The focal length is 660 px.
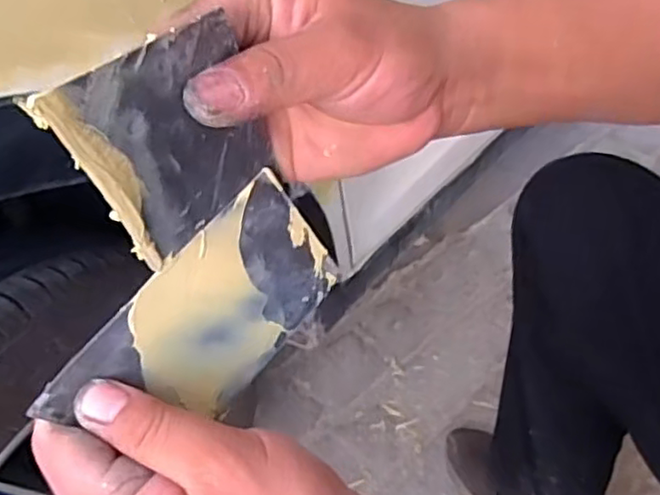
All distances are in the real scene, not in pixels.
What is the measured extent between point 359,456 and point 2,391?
0.589m

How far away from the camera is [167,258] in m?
0.282

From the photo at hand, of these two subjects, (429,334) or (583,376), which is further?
(429,334)

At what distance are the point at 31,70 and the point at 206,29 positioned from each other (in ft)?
0.715

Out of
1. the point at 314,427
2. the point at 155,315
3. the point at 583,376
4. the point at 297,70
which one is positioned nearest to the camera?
the point at 297,70

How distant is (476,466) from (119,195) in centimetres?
76.6

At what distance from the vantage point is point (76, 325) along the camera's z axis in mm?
535

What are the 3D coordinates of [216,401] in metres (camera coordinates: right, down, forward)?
(-0.052, 0.071, 0.310)

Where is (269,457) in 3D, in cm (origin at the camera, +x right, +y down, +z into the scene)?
(-2.3, 8.0, 25.3)

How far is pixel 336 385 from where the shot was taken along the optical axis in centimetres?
106.4

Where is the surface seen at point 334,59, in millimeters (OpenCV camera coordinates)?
(2, -71, 249)

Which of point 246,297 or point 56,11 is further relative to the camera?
point 56,11

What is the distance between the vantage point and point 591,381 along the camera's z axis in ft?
1.904

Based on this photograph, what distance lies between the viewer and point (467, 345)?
1077mm

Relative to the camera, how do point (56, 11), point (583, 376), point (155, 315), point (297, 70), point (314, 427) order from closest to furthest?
1. point (297, 70)
2. point (155, 315)
3. point (56, 11)
4. point (583, 376)
5. point (314, 427)

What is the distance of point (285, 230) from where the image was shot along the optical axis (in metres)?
0.317

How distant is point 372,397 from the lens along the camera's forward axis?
103.7 cm

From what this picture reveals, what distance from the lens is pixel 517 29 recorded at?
31.0 centimetres

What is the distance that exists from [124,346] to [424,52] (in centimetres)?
17.5

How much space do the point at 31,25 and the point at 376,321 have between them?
0.824m

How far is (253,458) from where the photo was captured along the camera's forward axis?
250mm

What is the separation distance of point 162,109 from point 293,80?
0.158 ft

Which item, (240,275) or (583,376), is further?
(583,376)
